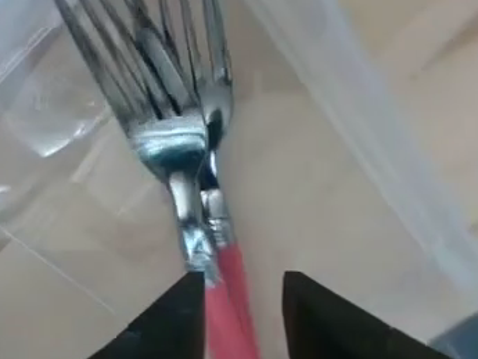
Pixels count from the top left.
Alignment to the fork seen at (142,81), two components please: lateral and vertical. Use mm. Answer: left: 30 millimeters, up: 47 millimeters
Ignoring left-right and up-down, how far ahead of the fingers along the approach axis is the fork seen at (142,81)? Use mm. Answer: 46 millimeters
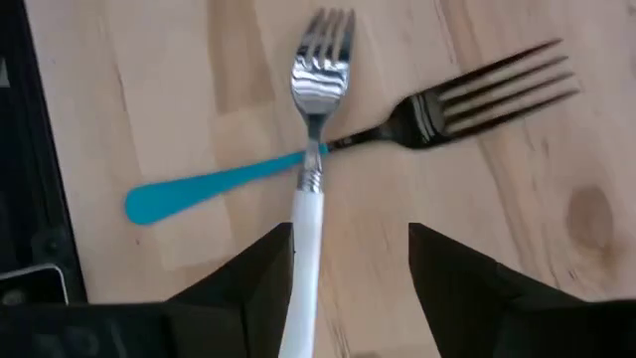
Alignment to the teal-handled fork seen at (424,124), two components please: lateral and vertical. Use mm. Answer: right: 32 millimeters, up: 30 millimeters
Ignoring left-right and up-down, how far ahead of the fingers along the approach axis is the teal-handled fork seen at (424,124)? Use mm. Answer: 40 millimeters
